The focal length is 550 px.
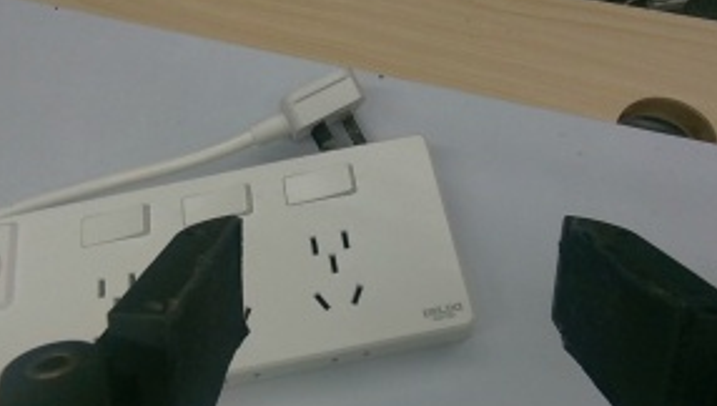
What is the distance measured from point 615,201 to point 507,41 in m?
0.12

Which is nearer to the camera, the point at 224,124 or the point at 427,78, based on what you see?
the point at 224,124

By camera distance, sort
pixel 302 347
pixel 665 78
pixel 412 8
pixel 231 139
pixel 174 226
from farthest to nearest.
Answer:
pixel 412 8
pixel 665 78
pixel 231 139
pixel 174 226
pixel 302 347

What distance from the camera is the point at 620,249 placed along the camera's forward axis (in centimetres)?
8.7

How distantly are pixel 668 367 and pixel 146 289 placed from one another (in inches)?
2.84

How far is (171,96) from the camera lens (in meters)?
0.28

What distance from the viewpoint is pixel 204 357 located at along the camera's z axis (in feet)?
0.26

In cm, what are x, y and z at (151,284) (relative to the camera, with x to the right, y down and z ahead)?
(-3.0, 1.2, 7.7)

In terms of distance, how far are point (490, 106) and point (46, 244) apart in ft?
0.69

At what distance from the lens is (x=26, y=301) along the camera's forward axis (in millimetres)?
213

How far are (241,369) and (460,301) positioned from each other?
3.33 inches

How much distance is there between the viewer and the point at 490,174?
25.1 cm

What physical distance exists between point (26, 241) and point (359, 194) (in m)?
0.14

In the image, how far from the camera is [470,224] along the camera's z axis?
0.790 ft

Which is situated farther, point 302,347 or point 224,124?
point 224,124

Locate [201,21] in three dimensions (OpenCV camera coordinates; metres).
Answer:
(-0.095, -0.110, 0.330)

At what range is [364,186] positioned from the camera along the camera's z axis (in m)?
0.23

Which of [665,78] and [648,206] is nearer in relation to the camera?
[648,206]

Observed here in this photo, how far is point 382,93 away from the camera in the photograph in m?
0.28

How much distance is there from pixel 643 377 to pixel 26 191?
0.28 meters

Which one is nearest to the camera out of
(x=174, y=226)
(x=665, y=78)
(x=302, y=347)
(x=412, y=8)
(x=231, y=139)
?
(x=302, y=347)

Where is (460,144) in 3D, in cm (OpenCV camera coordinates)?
(4.8, -2.8, 25.9)

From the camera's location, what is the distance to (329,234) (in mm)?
218
